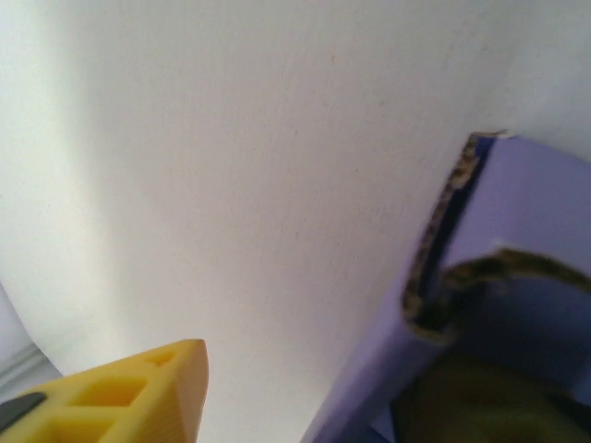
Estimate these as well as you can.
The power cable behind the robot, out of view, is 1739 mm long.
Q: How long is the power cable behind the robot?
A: 1739 mm
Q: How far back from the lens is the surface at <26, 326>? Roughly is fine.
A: 544 mm.
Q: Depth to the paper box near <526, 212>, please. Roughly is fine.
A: 52 mm.
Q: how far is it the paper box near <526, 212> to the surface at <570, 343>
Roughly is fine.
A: 31 mm.
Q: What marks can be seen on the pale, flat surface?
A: Small, scattered dark specks
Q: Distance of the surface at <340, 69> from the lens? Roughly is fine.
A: 69 mm.
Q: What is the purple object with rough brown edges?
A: It looks like an open cardboard box or a piece of one.
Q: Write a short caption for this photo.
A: Wrist camera view over a pale surface
